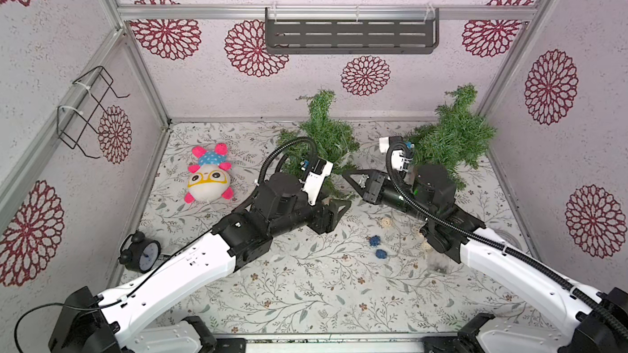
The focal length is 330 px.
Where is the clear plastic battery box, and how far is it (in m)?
(437, 263), 0.892 m
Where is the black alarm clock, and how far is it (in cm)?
(139, 252), 83.8 cm
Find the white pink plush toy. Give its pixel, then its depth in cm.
(209, 180), 97.5 cm
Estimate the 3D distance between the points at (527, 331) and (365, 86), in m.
0.831
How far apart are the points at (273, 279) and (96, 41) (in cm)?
78.9
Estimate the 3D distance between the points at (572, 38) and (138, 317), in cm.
111.1
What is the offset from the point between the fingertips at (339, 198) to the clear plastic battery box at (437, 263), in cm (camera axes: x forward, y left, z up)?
15.9, -27.6, -19.6
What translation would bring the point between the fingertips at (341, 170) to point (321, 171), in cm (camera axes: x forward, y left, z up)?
-8.7, 4.8, 0.3
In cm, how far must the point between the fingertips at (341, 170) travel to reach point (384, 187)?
10.7
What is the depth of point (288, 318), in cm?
80.9
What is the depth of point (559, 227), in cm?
90.2
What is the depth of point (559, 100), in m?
0.904
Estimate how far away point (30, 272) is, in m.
0.675
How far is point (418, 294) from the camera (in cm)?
84.6
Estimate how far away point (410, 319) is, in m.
0.808
